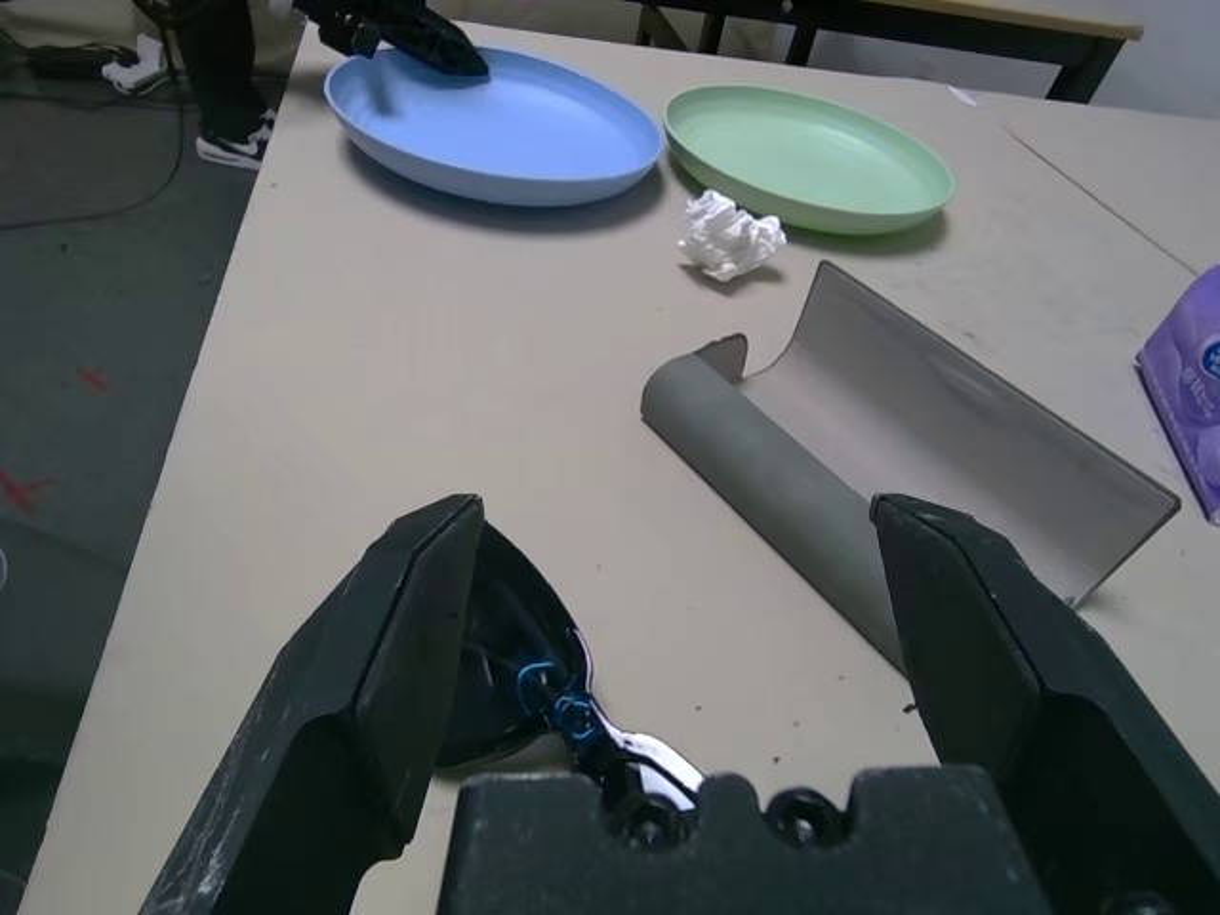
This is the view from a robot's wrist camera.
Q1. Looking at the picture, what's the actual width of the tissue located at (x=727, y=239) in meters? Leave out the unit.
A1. 0.047

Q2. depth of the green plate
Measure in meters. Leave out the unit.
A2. 0.500

